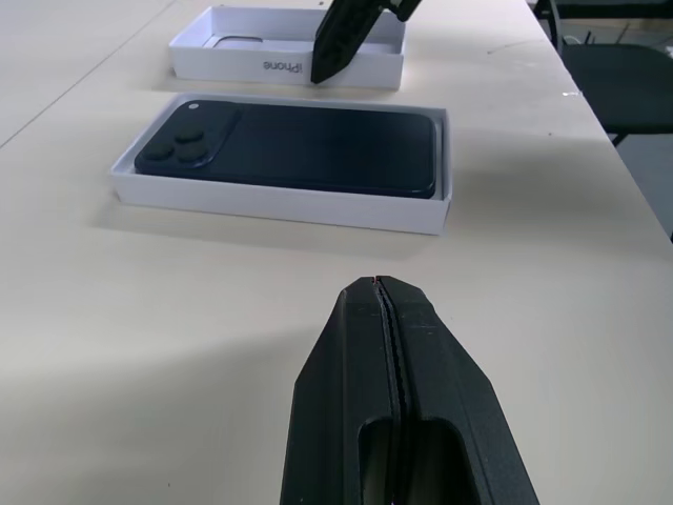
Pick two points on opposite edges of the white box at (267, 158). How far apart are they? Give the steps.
Real size ≈ 16.6 cm
Edge pixels: (129, 148), (448, 172)
Size in the image = √((448 − 129)² + (172 − 148)²) = 320 px
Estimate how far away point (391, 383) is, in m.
0.063
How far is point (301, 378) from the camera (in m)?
0.073
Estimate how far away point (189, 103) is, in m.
0.250
